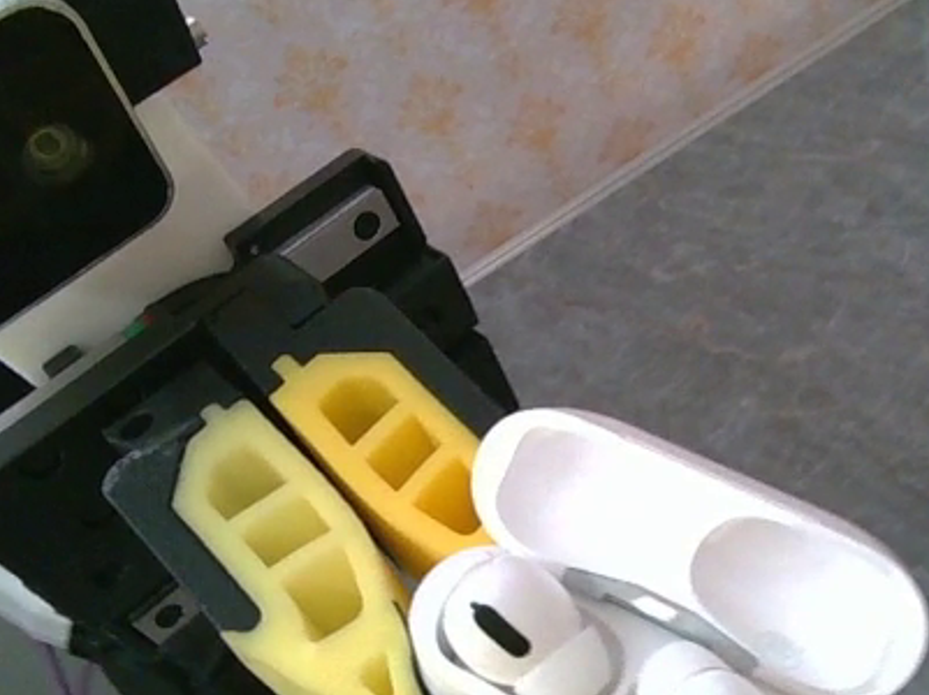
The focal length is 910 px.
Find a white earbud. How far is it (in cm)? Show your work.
Location: (515, 626)
Edges: (487, 679), (571, 596)
Apparent size = √((571 − 487)² + (679 − 596)²) = 118 px
Real size ≈ 1.5 cm
Distance = focal length × real size / apparent size = 910 × 1.5 / 118 = 11.6 cm
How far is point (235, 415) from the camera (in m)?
0.14
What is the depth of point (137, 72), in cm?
13.4
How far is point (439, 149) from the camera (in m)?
0.72
